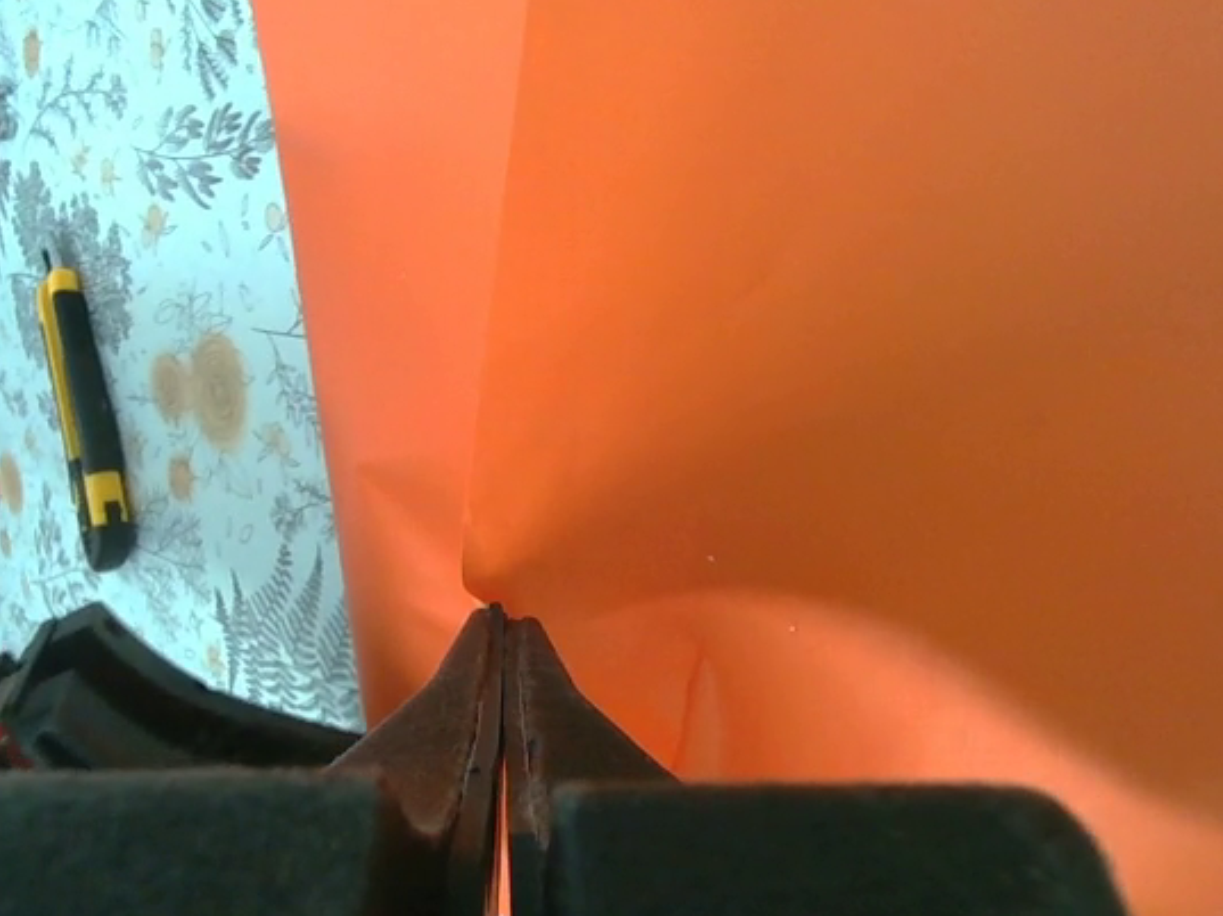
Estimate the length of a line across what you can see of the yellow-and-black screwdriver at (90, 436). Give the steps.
Physical span ≈ 14.2 cm
Endpoints: (59, 267), (114, 565)
Apparent span = sqrt((114 - 59)^2 + (565 - 267)^2) = 303 px
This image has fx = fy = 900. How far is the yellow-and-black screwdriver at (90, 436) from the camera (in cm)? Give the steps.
Distance = focal length * physical span / apparent span = 900 * 14.2 / 303 = 42.2 cm
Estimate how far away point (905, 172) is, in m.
0.147
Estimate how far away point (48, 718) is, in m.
0.196
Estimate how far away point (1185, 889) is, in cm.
13.9
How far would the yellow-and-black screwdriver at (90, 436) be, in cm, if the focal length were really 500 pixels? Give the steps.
Distance = focal length * physical span / apparent span = 500 * 14.2 / 303 = 23.4 cm
